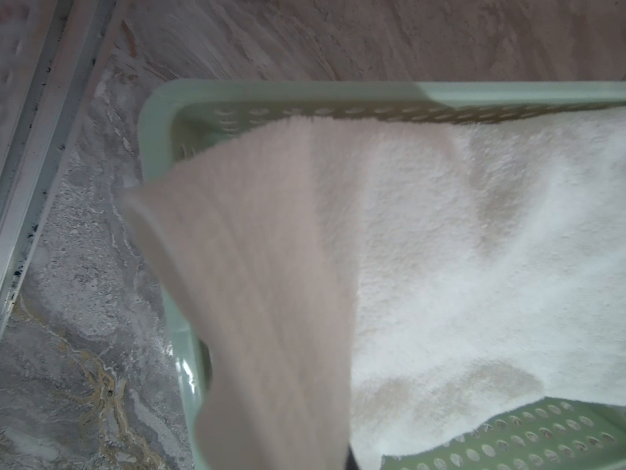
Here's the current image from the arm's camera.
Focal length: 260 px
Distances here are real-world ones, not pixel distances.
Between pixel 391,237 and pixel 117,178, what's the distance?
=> Measured in 3D, the distance from pixel 391,237 to pixel 117,178 is 0.171 m.
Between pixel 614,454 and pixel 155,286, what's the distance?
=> Measured in 3D, the distance from pixel 614,454 to pixel 155,286 is 0.364 m.
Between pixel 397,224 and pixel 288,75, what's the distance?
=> Measured in 3D, the distance from pixel 397,224 to pixel 288,75 is 0.128 m.
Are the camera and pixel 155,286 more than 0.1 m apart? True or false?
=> true
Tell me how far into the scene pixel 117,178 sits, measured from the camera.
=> The z-distance from the camera to pixel 117,178 is 0.167 m.
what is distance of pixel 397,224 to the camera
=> The distance from the camera to pixel 397,224 is 0.109 m.
